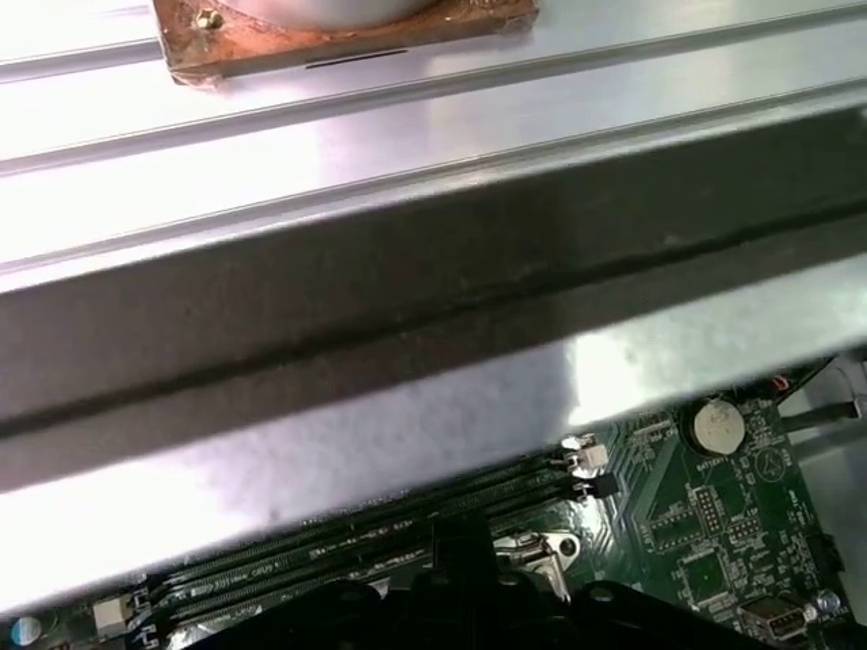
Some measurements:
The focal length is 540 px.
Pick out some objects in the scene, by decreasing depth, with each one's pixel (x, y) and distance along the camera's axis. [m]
- copper block: [203, 42]; 0.210 m
- green motherboard: [705, 507]; 0.192 m

